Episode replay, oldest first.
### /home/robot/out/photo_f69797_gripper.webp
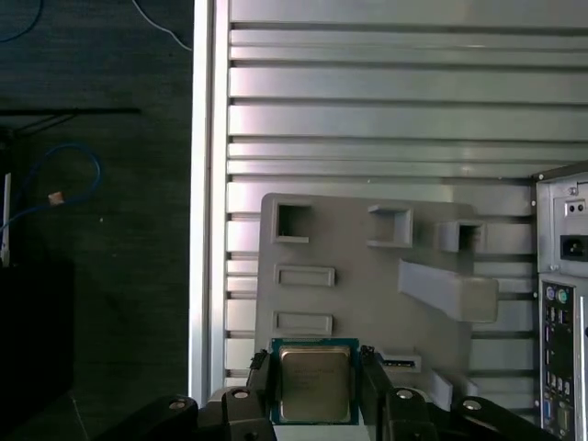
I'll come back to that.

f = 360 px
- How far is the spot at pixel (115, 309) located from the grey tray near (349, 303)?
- 1.086 m.
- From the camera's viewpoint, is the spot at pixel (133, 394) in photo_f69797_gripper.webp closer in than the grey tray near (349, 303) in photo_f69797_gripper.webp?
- No.
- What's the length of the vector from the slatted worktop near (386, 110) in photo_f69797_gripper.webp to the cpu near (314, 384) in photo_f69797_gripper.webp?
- 0.306 m.
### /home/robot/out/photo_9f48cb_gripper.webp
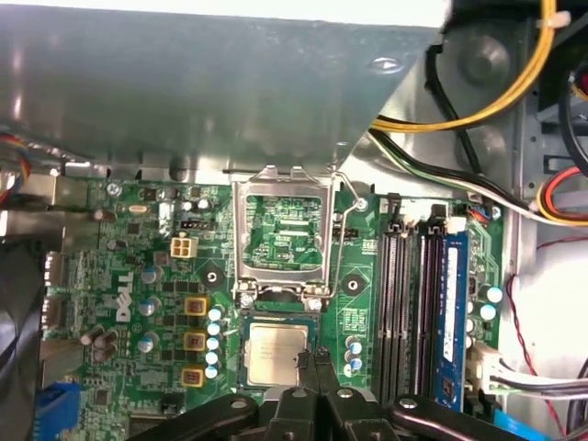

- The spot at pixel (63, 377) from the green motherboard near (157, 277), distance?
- 0.072 m.
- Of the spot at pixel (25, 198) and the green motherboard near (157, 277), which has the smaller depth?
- The spot at pixel (25, 198).
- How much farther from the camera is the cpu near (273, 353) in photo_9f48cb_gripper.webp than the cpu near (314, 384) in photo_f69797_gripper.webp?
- 0.040 m.
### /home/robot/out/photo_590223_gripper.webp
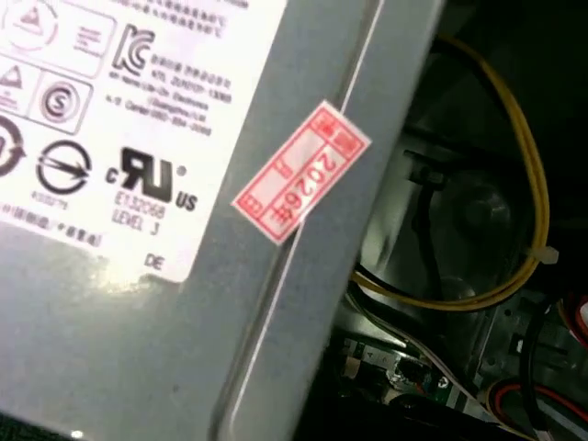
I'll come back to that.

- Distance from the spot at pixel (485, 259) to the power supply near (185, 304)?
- 0.190 m.
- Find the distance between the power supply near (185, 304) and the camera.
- 0.039 m.
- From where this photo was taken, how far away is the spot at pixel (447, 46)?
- 0.102 m.
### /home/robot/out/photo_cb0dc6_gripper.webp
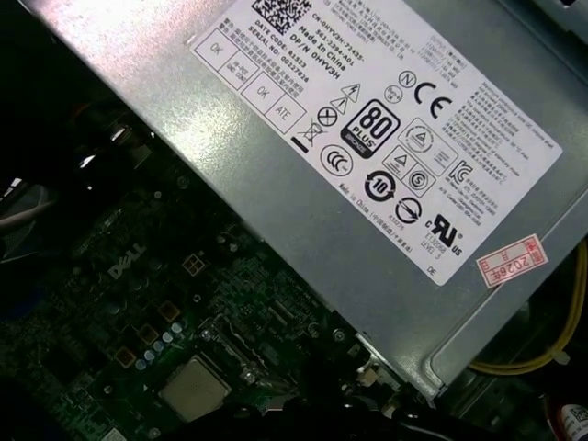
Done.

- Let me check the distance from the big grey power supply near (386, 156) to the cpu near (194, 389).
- 0.189 m.
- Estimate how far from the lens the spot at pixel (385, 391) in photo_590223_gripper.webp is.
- 0.165 m.
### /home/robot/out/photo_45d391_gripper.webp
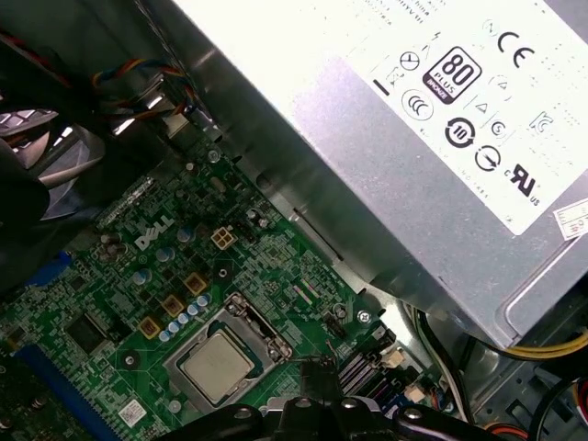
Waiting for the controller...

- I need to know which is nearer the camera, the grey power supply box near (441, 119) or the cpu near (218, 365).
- The grey power supply box.
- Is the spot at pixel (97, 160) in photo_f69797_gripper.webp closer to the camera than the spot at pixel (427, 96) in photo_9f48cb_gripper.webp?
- No.
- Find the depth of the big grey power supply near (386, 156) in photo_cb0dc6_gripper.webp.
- 0.082 m.
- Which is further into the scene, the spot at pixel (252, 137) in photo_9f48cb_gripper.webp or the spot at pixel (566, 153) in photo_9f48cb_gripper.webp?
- The spot at pixel (566, 153) in photo_9f48cb_gripper.webp.
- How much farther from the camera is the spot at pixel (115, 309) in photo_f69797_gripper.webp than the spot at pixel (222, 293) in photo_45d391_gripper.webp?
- 0.989 m.
